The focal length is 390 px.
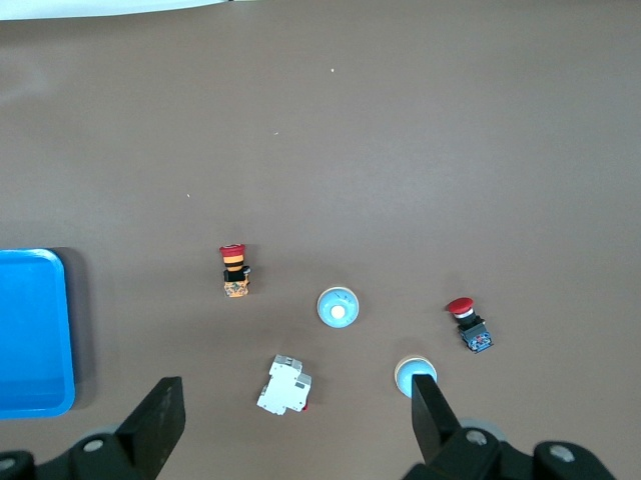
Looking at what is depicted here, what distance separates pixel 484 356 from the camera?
0.605 m

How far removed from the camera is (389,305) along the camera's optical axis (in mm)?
605

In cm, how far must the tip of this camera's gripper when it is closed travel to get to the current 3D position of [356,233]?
44.6

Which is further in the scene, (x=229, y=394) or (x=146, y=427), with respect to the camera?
(x=229, y=394)

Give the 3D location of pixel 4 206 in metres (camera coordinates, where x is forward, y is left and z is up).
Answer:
(0.610, 0.505, 0.056)

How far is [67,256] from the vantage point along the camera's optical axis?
24.12 inches

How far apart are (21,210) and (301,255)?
45.2cm

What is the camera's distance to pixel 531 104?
0.578 metres

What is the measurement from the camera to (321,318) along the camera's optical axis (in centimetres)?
60.9

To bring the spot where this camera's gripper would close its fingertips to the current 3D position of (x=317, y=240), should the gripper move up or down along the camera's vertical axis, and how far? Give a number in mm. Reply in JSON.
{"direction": "up", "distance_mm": 61}

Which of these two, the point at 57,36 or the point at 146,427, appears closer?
the point at 146,427

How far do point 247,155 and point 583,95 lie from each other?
0.513 meters

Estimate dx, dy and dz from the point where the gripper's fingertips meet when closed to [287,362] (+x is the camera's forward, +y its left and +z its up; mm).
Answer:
(430, 43, -126)

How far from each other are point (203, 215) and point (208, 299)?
0.435 ft

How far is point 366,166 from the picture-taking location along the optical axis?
23.29 inches

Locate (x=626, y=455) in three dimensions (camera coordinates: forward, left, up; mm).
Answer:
(608, -479, -338)

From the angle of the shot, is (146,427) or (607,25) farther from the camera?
(607,25)

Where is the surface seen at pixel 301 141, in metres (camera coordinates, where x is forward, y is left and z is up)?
(0.592, 0.032, 0.153)

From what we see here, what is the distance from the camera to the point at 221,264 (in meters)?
0.608

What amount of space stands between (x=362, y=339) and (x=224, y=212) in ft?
0.960

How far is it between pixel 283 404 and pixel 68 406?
1.106 ft

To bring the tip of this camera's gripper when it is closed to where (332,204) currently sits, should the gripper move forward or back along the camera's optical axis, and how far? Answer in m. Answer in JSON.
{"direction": "forward", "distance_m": 0.433}

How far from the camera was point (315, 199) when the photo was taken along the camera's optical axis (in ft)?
1.959

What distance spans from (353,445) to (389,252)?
318 mm

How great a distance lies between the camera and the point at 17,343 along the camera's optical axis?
2.040ft
